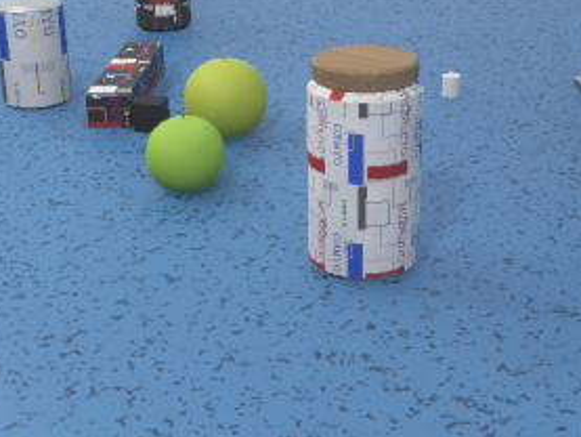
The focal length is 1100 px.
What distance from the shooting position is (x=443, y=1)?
1.602 meters

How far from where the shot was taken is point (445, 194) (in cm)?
91.8

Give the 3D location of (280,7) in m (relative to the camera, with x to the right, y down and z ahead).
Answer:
(-0.015, -0.306, 1.589)

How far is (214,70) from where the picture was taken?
102.3cm

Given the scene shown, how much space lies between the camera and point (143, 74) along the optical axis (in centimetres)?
115.5

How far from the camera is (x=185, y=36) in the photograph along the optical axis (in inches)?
56.66

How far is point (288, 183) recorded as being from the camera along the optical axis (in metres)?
0.946

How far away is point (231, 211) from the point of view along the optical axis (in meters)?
0.892

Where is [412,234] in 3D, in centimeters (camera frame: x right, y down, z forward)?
(8.5, 1.1, 76.9)

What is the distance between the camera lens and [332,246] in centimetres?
76.2

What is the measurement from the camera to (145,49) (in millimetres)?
1240

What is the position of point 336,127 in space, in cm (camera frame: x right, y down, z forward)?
(3.0, -6.0, 72.6)

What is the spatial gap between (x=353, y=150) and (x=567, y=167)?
1.038ft
